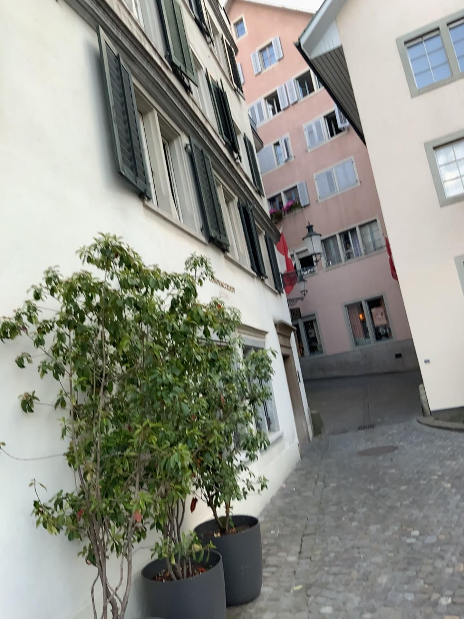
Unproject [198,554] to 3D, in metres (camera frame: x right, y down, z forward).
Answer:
(-0.24, 1.70, 3.57)

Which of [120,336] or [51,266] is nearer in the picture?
[120,336]

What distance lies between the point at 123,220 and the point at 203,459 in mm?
2249

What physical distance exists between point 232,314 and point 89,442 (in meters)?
1.17

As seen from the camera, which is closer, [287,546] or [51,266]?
[51,266]

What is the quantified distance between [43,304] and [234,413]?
1438 mm

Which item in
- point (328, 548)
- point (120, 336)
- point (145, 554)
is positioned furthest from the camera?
point (328, 548)

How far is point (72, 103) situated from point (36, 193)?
3.50 feet

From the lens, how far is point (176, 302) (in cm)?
300

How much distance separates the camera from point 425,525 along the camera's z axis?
4.79 m

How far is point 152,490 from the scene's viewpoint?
260cm

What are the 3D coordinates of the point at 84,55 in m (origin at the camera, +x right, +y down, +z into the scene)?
(-1.28, -2.17, 4.47)

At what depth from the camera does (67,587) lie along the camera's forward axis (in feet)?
9.61

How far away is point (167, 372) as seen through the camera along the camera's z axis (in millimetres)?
2697

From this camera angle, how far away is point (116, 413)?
275cm

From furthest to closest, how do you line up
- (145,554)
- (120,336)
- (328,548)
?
(328,548) > (145,554) > (120,336)

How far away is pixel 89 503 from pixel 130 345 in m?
0.82

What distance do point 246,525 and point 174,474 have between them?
5.89 ft

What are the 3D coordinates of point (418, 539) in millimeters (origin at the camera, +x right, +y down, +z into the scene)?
(1608, 2009, 4496)

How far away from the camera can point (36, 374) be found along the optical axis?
3.04m

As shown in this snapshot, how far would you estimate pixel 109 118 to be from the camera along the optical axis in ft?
15.1

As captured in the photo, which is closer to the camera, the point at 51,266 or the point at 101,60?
the point at 51,266

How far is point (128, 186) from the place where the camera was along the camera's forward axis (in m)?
4.71
